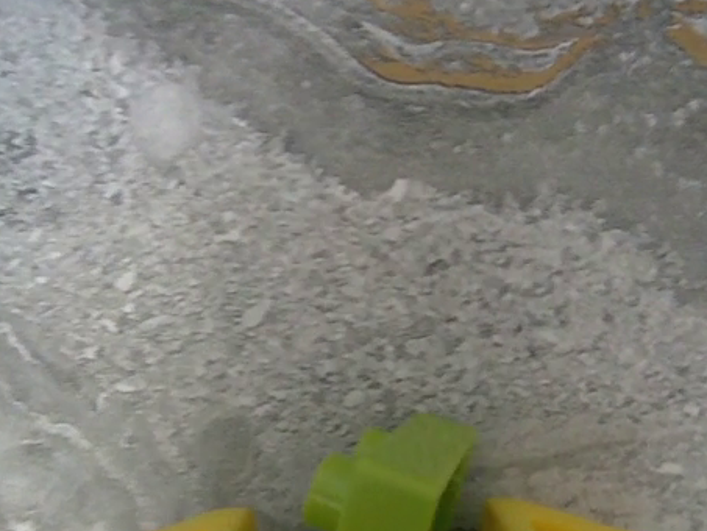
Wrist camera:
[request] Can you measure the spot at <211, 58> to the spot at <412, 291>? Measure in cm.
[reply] 4.9
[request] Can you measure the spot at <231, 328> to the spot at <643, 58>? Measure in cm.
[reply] 7.4
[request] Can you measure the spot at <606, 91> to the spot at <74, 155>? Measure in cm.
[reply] 8.5
